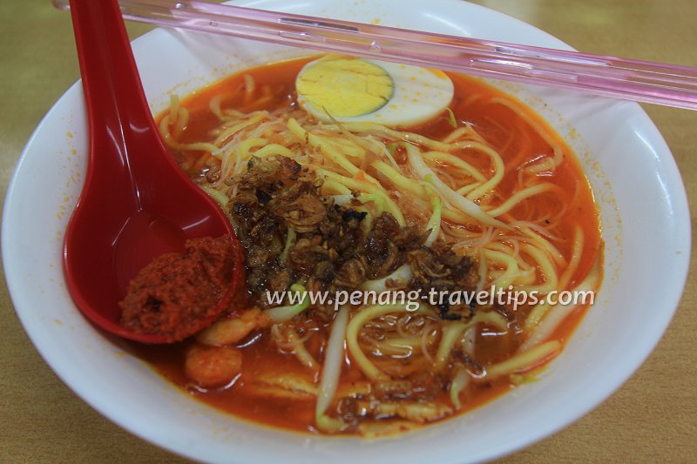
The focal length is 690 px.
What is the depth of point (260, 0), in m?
0.236
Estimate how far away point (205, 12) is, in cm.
22.3
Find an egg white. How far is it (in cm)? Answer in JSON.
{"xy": [404, 97], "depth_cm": 23.0}
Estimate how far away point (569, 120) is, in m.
0.215
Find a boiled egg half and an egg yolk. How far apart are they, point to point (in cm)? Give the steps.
Boiled egg half: at (372, 91), depth ≈ 23.0 cm
Egg yolk: at (346, 86), depth ≈ 23.1 cm
Offset across the image ≈ 0.9 cm
Depth offset = 23.1 - 23.0 = 0.1 cm
Total distance = √(offset across the image² + depth offset²) = √(0.9² + 0.1²) = 0.9 cm
